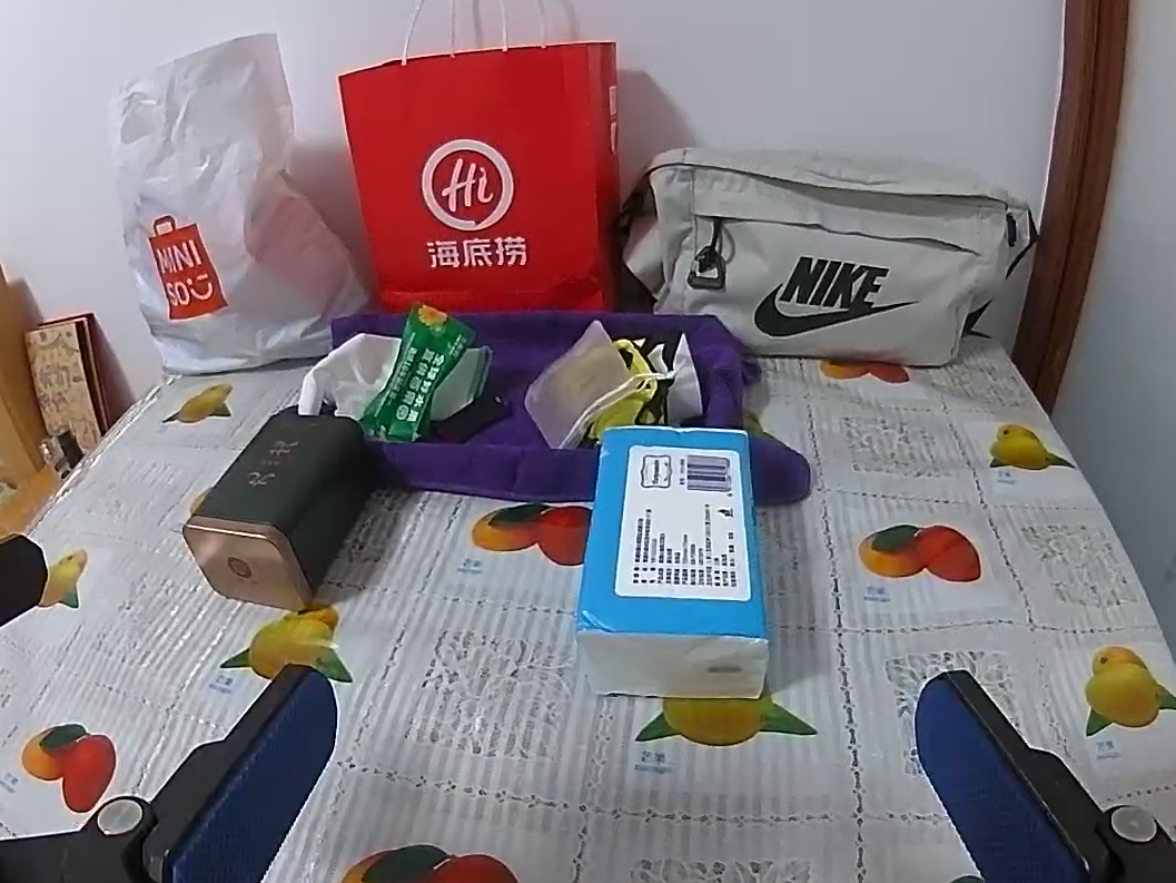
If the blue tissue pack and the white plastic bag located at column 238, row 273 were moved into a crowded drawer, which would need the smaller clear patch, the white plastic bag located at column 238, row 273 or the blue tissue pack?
the blue tissue pack
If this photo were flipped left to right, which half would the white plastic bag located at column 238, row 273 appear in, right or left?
right
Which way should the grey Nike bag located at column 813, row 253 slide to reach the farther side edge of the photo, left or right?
left
